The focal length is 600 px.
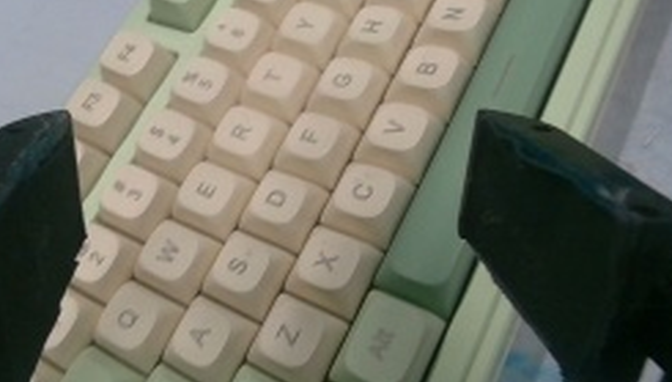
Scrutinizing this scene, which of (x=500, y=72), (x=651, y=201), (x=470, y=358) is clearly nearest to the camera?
(x=651, y=201)

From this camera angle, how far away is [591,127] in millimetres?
156

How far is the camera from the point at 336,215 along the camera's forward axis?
0.144 m

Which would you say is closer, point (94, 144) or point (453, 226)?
point (453, 226)

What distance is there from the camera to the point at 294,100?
0.162 m

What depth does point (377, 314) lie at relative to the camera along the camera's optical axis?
0.430ft

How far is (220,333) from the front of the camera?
0.133 meters

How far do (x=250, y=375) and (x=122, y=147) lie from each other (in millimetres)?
77

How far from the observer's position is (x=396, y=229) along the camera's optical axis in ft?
0.473

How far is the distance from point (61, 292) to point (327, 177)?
0.075m

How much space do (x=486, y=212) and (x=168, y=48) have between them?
118 millimetres

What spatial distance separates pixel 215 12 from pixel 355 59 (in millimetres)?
52

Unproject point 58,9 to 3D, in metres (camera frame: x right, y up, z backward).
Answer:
(-0.123, 0.081, -0.250)

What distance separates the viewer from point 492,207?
0.105m

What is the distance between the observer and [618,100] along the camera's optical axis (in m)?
0.176

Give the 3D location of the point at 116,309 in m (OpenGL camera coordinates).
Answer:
(-0.054, -0.029, -0.139)

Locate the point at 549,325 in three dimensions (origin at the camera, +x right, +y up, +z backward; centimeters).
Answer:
(3.1, -2.0, -9.3)

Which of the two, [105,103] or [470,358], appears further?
[105,103]

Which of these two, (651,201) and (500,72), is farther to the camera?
(500,72)

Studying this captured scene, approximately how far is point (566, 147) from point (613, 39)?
0.081 metres

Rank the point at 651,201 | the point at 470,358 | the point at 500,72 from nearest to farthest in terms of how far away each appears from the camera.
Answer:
the point at 651,201, the point at 470,358, the point at 500,72

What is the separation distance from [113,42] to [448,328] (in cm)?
12.4

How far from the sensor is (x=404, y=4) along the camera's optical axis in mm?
170
